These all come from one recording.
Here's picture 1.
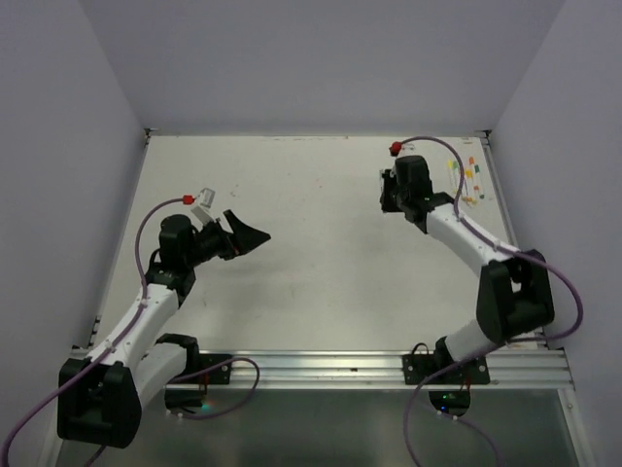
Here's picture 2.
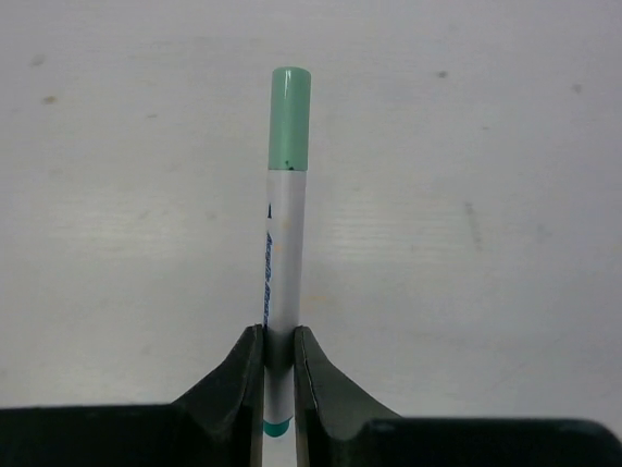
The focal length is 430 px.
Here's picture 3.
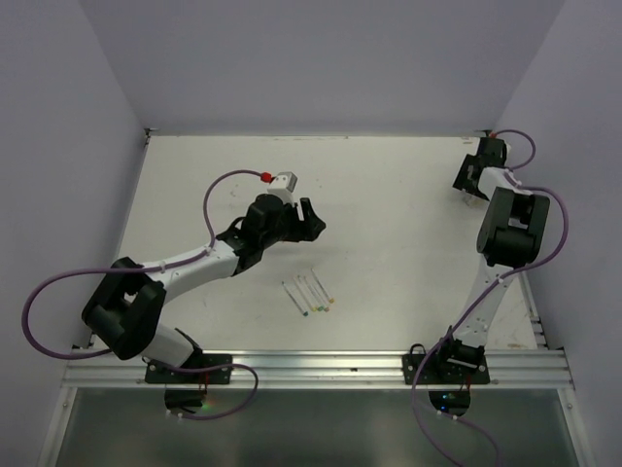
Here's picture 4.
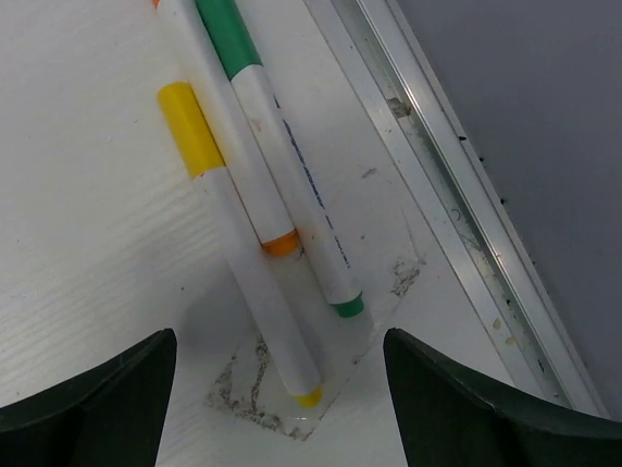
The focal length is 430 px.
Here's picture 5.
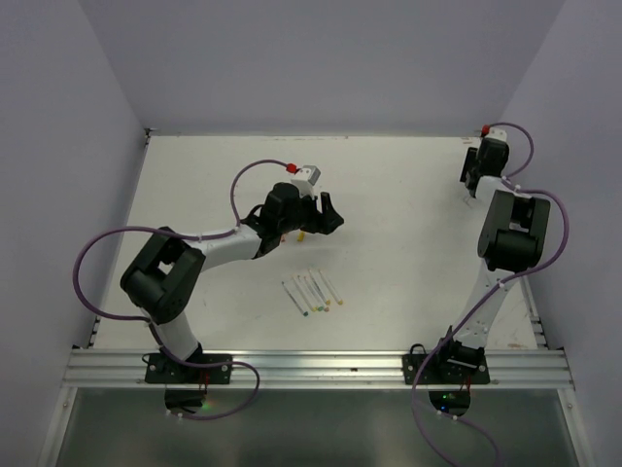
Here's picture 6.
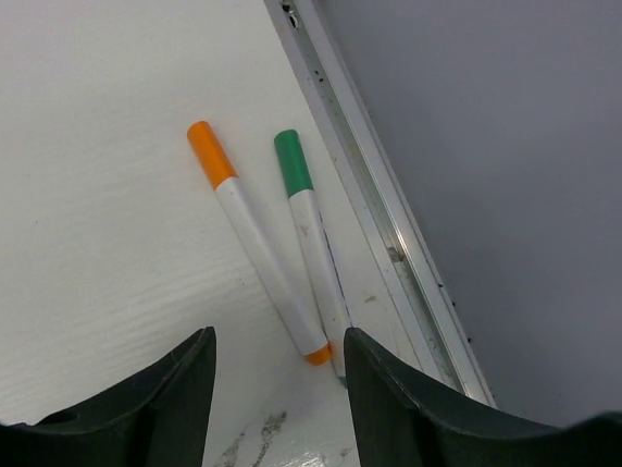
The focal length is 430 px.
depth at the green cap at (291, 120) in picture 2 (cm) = 13
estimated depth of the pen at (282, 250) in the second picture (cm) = 13
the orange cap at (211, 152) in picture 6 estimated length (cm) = 3
